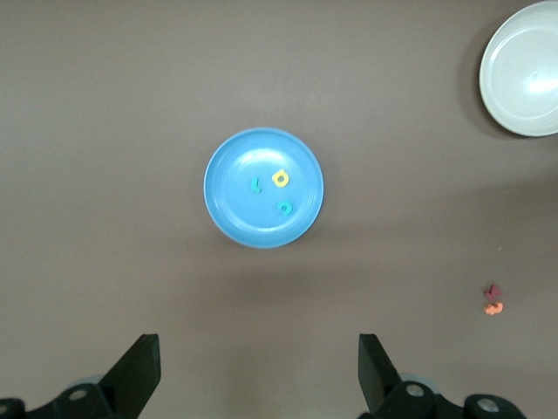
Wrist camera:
Find the true width of the blue plate. Use centimetres. Reply in plain English.
Answer: 19.6 cm
